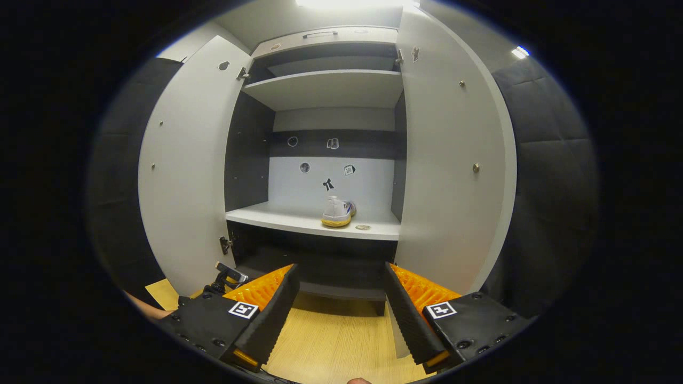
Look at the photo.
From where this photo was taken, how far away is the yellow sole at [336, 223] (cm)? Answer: 39.5 cm.
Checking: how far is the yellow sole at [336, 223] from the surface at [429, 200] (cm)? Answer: 23.1 cm.
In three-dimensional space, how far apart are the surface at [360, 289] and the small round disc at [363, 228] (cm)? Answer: 19.0 cm.
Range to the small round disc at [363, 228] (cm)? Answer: 40.9 cm.
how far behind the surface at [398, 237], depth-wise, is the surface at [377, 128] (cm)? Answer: 22.9 cm.
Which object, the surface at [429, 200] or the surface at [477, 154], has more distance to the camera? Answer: The surface at [429, 200].
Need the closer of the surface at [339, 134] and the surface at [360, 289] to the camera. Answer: The surface at [360, 289].
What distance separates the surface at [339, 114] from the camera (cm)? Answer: 58.9 cm.
